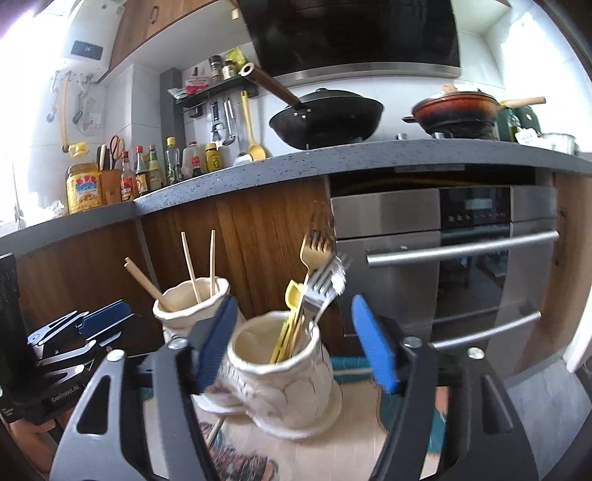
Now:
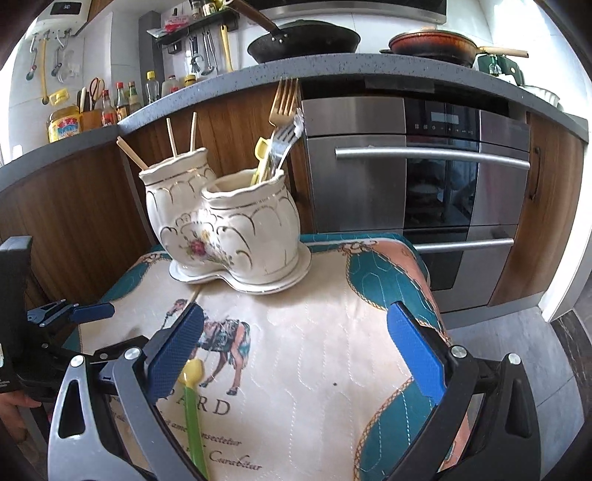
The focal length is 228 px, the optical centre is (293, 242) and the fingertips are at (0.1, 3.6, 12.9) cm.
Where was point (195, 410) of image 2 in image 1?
out of view
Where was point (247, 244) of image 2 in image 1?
[278, 410]
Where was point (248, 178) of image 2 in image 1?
[277, 325]
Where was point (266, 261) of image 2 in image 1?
[297, 417]
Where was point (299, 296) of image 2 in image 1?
[328, 437]
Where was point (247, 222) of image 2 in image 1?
[279, 393]
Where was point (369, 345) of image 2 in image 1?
out of view
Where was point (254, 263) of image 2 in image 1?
[285, 420]
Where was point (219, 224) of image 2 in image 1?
[248, 390]
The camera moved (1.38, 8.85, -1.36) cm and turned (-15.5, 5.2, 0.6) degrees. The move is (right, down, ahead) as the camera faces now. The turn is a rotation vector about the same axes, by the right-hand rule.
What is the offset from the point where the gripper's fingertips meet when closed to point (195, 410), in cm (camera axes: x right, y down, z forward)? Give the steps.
Match in image 1: out of view, so can't triangulate
Estimated depth ≈ 12.5 cm
Right of the camera ≈ -7.4 cm
Down from the camera ≈ 12.5 cm
Offset = (right, down, depth) − fingertips = (-7.4, 12.5, 12.5) − (0.1, 3.6, 12.9) = (-7.5, 8.9, -0.4) cm
Between the fingers? no
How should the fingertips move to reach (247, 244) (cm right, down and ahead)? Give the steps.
Match in image 1: (278, 410)
Lens distortion: too large to triangulate
Estimated depth ≈ 18.8 cm
Right of the camera = (x − centre x) × depth / focal length = (247 − 293) × 18.8 / 228 = -3.8 cm
Down from the camera = (y − centre y) × depth / focal length = (244 − 242) × 18.8 / 228 = 0.2 cm
Offset = (right, down, depth) − fingertips = (-3.8, 0.2, 18.8) − (0.1, 3.6, 12.9) = (-3.9, -3.4, 5.9) cm
Between the fingers? no
